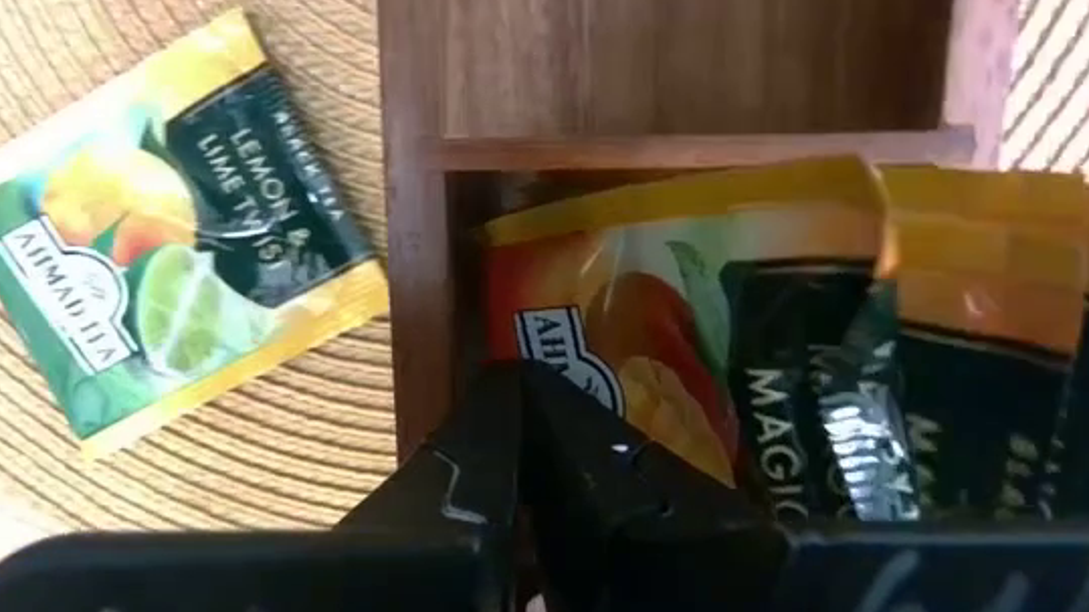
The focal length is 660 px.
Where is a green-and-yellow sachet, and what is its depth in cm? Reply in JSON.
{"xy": [154, 227], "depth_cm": 13.4}
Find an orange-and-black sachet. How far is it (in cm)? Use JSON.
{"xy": [601, 328], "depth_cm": 9.9}
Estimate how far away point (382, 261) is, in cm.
13.5
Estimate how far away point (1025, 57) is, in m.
0.126
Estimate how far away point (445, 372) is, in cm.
10.5
